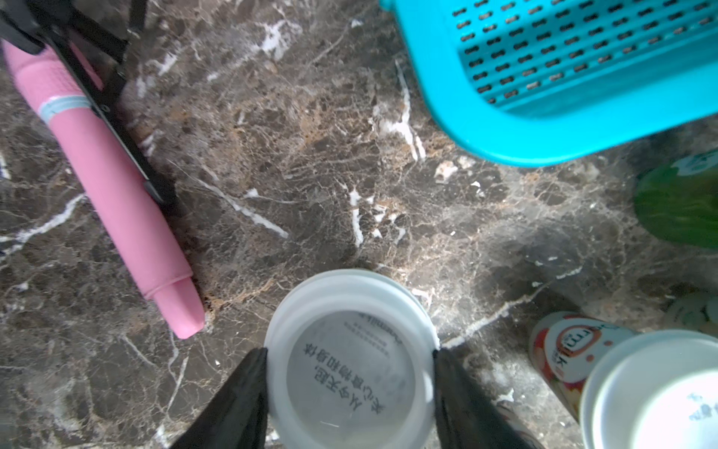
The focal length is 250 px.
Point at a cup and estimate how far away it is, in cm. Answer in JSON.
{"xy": [360, 393], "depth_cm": 9.5}
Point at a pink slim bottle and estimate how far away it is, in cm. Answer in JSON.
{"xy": [110, 178], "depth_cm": 17.4}
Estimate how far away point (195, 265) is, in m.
0.20
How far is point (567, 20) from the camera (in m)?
0.17
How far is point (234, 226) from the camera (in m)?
0.20
